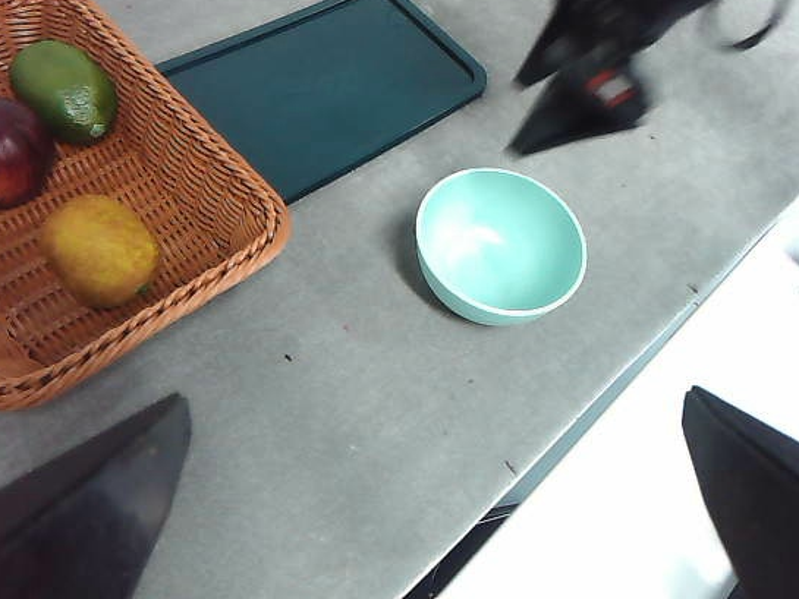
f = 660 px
Edge to edge, the green fruit seen at x=65, y=87 spans 5.1 cm.
The object referred to as the green fruit seen at x=65, y=87 is roughly 7.5 cm long.
The Euclidean distance from the green fruit seen at x=65, y=87 to the mint-teal bowl seen at x=497, y=239 measures 31.5 cm.
The camera sees the wicker basket seen at x=32, y=343 at a depth of 39.5 cm.
From where the picture was taken, the mint-teal bowl seen at x=497, y=239 is about 51.6 cm away.
